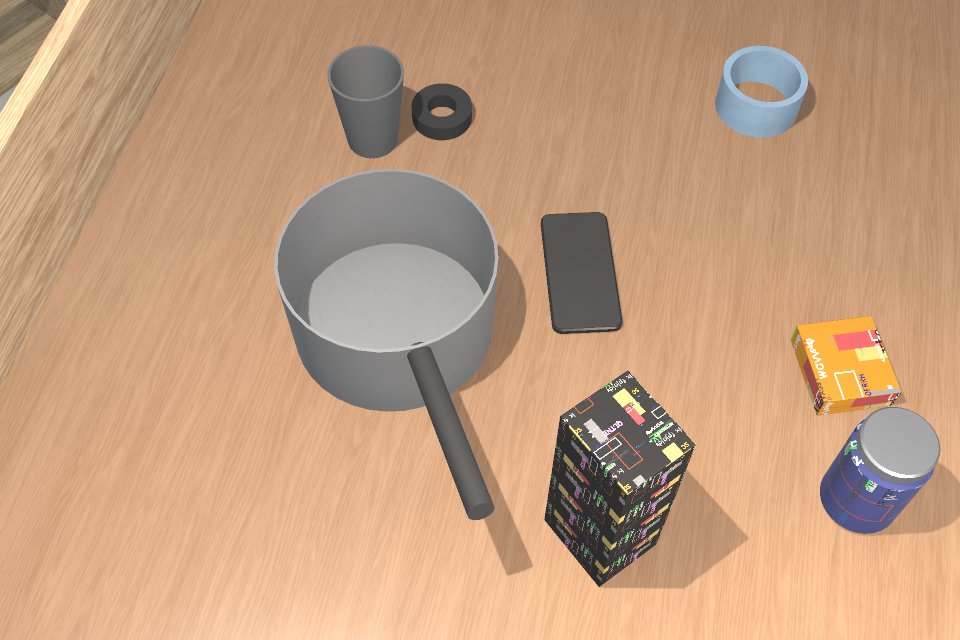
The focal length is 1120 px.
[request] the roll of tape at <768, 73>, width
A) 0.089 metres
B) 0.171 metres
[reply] A)
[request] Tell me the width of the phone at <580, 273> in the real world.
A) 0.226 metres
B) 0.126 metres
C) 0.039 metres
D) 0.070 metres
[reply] D)
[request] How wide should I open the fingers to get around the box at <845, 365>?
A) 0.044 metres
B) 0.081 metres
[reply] B)
